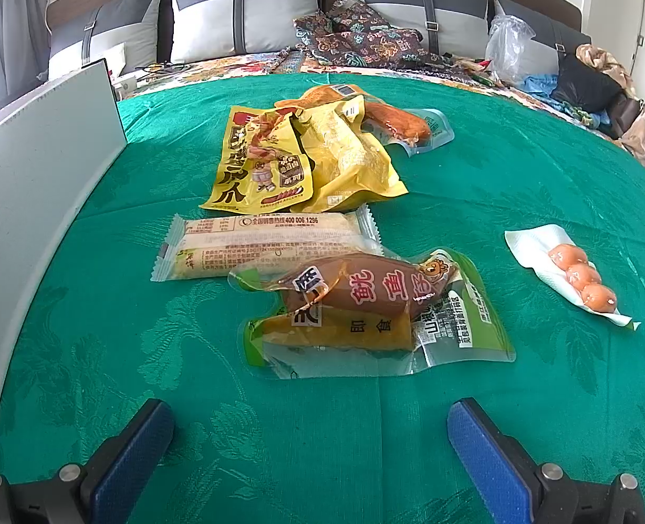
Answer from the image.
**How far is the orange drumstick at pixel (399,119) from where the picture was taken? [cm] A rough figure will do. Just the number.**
26

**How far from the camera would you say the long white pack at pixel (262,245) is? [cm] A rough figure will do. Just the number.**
15

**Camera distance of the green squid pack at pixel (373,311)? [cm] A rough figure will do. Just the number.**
12

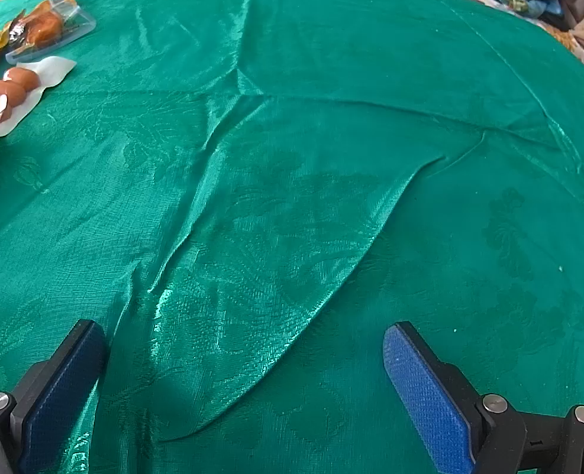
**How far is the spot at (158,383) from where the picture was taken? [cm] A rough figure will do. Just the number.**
11

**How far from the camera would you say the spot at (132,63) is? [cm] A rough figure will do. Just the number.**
22

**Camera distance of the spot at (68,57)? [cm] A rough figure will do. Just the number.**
22

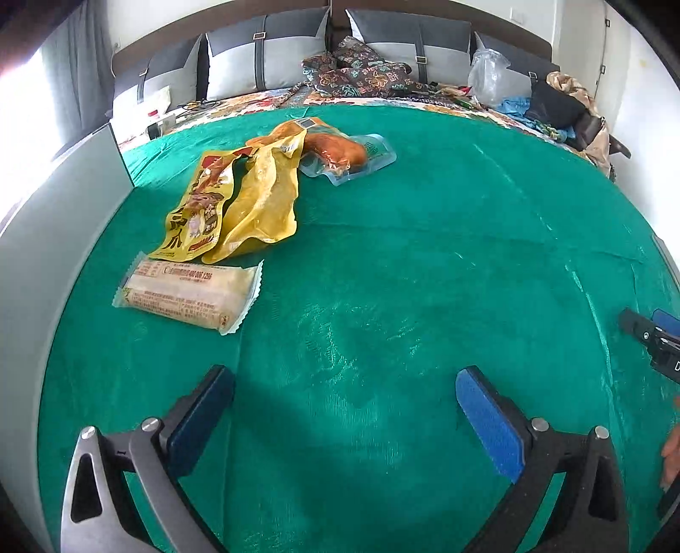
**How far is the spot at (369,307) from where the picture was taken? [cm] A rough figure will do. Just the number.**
14

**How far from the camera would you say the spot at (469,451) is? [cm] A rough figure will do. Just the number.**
9

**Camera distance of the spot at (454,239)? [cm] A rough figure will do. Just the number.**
17

